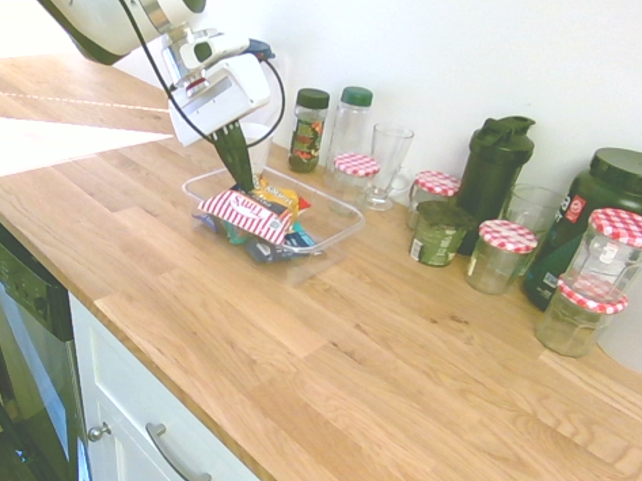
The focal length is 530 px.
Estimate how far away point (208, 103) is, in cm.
75.8
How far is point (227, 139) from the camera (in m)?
0.772
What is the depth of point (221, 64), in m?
0.693
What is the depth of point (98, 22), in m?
0.641
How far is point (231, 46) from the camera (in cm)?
69.1
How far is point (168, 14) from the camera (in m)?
0.644
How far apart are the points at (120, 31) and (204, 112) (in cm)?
16.2
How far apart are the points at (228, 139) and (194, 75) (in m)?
0.097
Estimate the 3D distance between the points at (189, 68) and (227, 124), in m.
0.089
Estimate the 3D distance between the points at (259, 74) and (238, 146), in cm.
10.8
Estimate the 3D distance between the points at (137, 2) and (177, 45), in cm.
9.8
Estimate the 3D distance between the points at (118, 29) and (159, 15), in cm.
5.3
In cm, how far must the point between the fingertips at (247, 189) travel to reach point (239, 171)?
3.2
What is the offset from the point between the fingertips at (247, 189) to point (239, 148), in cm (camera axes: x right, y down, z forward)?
-1.2, -5.4, -2.7
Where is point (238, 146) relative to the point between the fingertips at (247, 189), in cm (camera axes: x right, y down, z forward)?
-1.4, -5.7, -2.9
